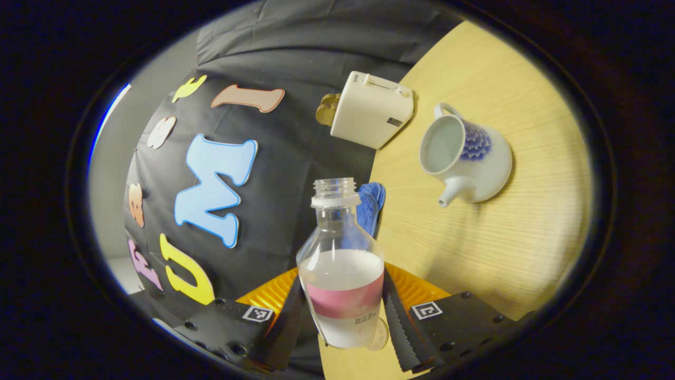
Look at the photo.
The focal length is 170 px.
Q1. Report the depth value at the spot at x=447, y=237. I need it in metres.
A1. 0.167 metres

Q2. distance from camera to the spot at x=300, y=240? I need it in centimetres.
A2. 48.4 centimetres

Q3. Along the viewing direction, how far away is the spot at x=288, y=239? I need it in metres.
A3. 0.476 metres

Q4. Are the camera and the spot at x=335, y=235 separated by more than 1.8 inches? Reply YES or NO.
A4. YES

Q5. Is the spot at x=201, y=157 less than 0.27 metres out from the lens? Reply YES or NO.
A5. NO

